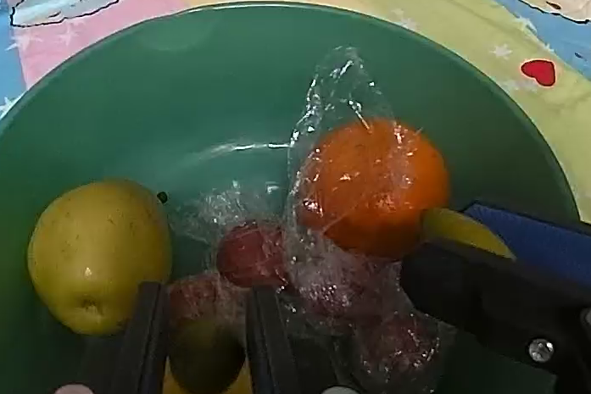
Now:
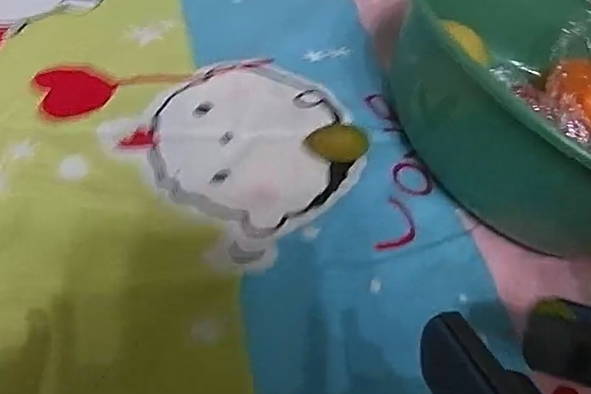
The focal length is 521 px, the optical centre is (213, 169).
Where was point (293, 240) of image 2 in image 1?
out of view
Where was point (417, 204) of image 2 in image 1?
out of view
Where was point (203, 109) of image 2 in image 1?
out of view
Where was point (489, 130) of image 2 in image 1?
out of view
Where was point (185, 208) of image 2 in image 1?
out of view
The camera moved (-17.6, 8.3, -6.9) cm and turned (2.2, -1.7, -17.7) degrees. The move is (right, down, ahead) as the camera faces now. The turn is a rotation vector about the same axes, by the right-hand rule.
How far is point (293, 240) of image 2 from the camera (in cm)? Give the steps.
Same point in image 1: out of view, so can't triangulate
Depth ~ 20.7 cm
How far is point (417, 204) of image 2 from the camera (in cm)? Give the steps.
Same point in image 1: out of view, so can't triangulate
Depth ~ 23.3 cm
